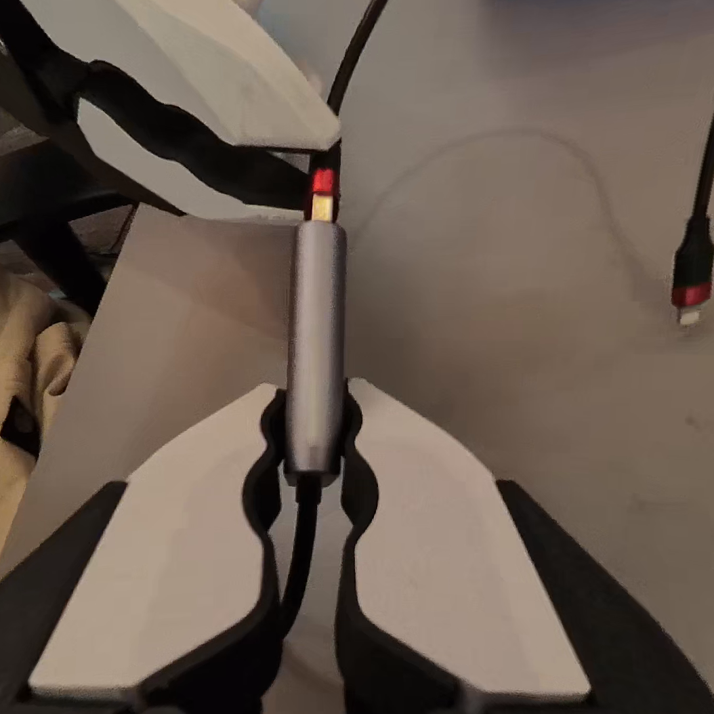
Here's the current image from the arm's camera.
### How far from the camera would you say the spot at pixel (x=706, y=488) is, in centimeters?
Roughly 16.9 cm.

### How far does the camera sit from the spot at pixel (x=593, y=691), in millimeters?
Looks like 60 mm.

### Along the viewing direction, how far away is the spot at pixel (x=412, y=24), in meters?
0.339 m or so.

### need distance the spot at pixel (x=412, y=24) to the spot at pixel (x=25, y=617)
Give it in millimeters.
Just about 357 mm.

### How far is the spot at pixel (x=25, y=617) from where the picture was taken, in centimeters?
That's 6.3 cm.

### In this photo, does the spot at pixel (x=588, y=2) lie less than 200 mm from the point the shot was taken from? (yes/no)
No.

